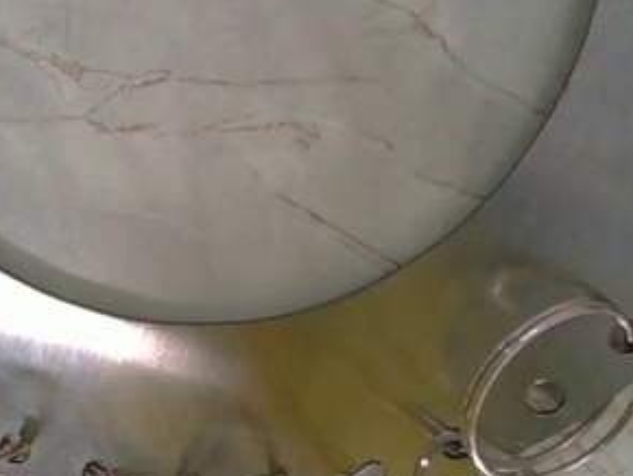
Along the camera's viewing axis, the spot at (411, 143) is 9.7 centimeters out.
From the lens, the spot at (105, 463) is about 11.0 centimeters away.
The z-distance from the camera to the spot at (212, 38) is 9.4 centimeters.
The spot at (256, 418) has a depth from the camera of 10.7 centimeters.
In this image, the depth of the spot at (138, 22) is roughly 9.4 centimeters.
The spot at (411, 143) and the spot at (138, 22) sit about 3.3 centimeters from each other.
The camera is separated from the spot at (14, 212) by 10.1 centimeters.
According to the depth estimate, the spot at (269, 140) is 9.7 centimeters from the camera.
